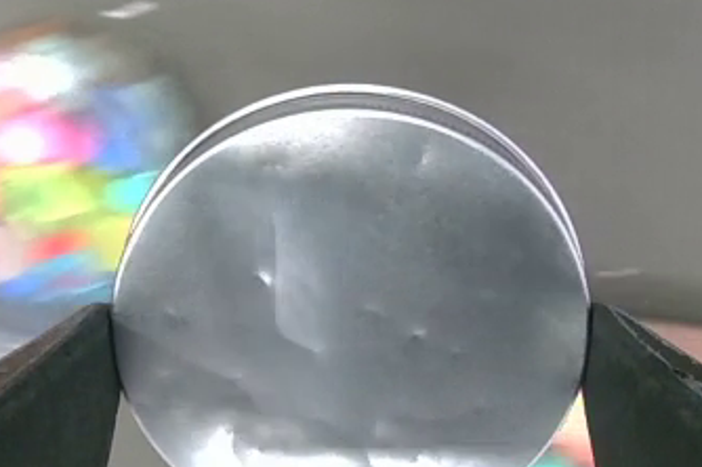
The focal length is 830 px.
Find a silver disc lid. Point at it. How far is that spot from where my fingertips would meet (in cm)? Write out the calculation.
Where the fingertips would meet: pixel (355, 323), depth ≈ 14.9 cm
Silver disc lid: pixel (349, 287), depth ≈ 13.9 cm
Ahead = object depth - fingertip depth = 13.9 - 14.9 = -1.0 cm
Right of the fingertips ≈ -0.1 cm
Down from the fingertips ≈ -0.7 cm
Distance = √(ahead² + right² + down²) = √((-1.0)² + (-0.1)² + (-0.7)²) = 1.2 cm
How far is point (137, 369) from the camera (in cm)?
14.3
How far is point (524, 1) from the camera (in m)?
0.252
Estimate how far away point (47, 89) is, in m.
0.219
